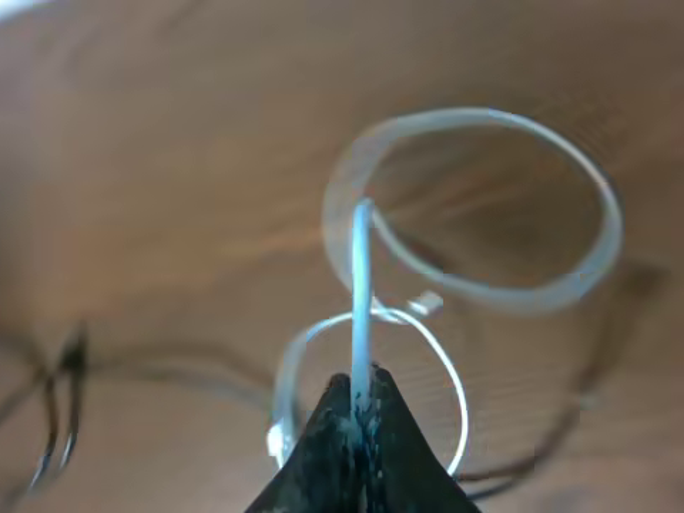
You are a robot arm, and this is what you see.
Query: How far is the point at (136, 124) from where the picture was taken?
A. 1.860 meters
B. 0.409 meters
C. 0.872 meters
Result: B. 0.409 meters
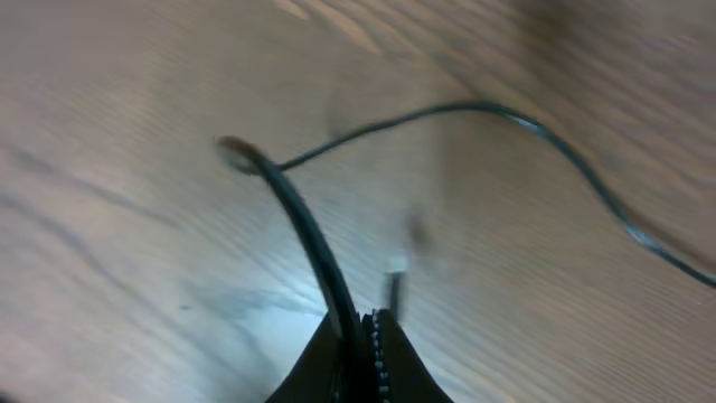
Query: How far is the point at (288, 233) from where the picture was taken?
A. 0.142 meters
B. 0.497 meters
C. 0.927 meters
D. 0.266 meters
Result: D. 0.266 meters
